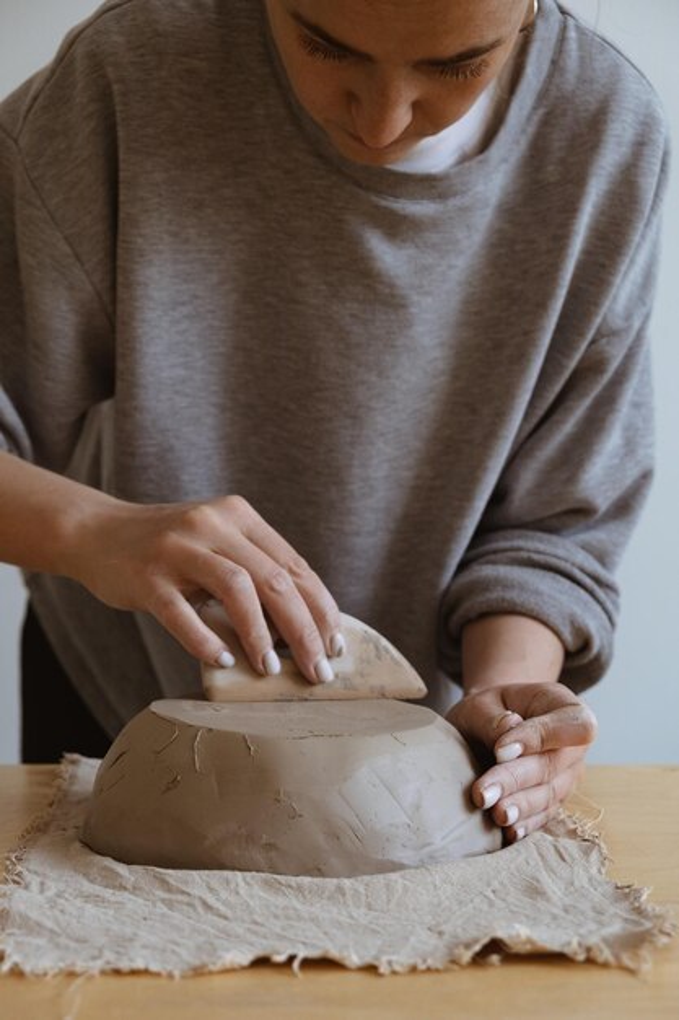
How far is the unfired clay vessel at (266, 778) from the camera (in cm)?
97.8
